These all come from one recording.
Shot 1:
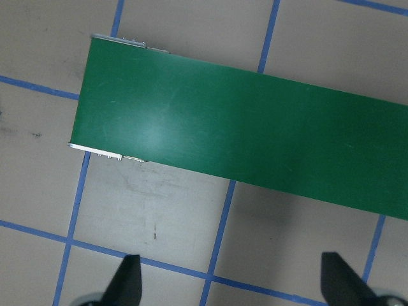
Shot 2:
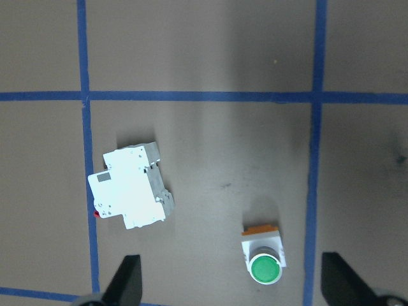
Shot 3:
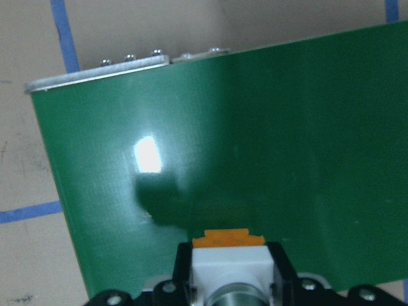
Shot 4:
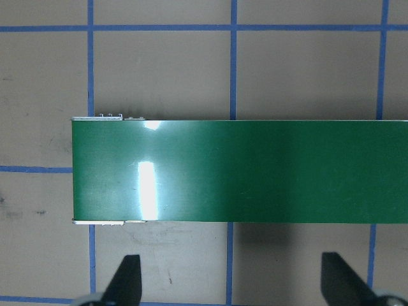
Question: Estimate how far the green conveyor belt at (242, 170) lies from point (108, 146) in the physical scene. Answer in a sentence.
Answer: In the real scene, point (108, 146) and the green conveyor belt at (242, 170) are separated by 199 mm, point to point.

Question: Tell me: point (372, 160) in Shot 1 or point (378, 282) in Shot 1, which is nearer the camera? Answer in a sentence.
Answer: Between point (372, 160) in Shot 1 and point (378, 282) in Shot 1, the one closer to the camera is point (372, 160) in Shot 1.

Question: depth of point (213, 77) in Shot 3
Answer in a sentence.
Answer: The range from the camera to point (213, 77) in Shot 3 is 157 mm.

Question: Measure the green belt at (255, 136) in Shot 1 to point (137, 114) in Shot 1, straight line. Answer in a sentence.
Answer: distance from the green belt at (255, 136) in Shot 1 to point (137, 114) in Shot 1 is roughly 164 mm

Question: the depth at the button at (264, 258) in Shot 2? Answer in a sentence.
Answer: The button at (264, 258) in Shot 2 sits 249 mm from the camera.

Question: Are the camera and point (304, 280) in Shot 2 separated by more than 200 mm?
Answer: yes

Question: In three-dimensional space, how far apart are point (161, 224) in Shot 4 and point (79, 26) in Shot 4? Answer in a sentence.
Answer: A straight line from point (161, 224) in Shot 4 to point (79, 26) in Shot 4 would be 365 mm long.

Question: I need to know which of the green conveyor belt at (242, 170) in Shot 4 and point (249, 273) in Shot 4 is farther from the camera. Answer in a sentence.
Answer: Between the green conveyor belt at (242, 170) in Shot 4 and point (249, 273) in Shot 4, the one lying at greater depth is point (249, 273) in Shot 4.

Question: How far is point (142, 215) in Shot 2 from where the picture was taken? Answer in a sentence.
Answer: The camera sees point (142, 215) in Shot 2 at a depth of 283 mm.

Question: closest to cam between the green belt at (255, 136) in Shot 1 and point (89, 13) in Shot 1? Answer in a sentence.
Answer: In the depth comparison of the green belt at (255, 136) in Shot 1 and point (89, 13) in Shot 1, the closer one is the green belt at (255, 136) in Shot 1.

